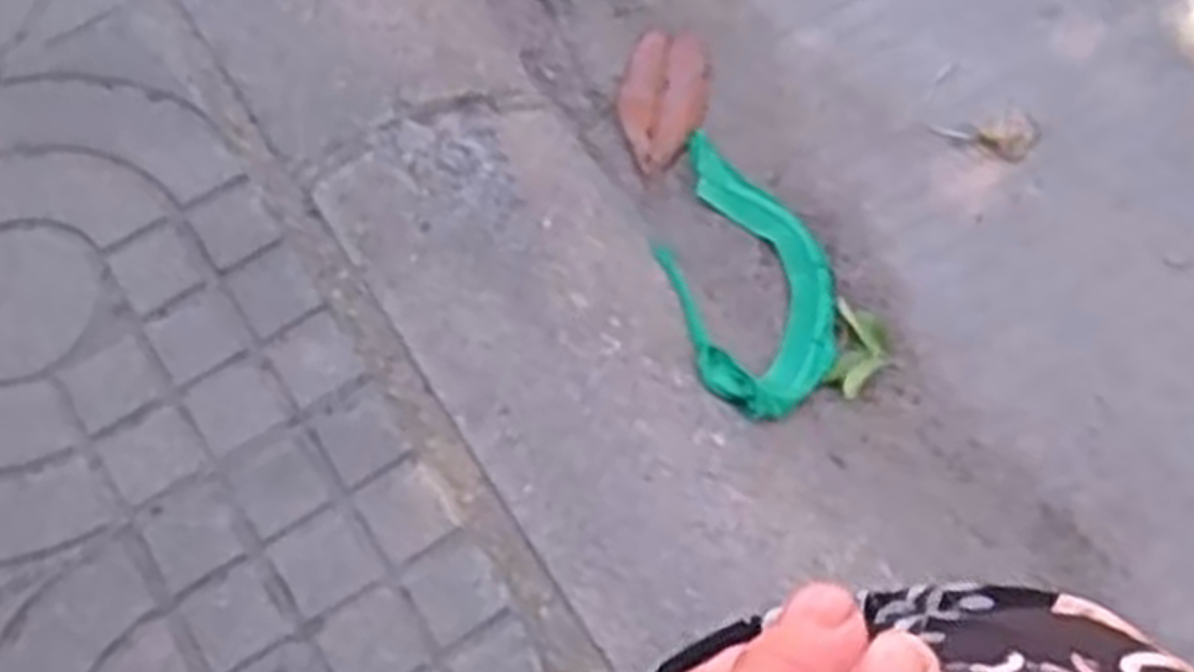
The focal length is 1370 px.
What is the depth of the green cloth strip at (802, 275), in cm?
85.1
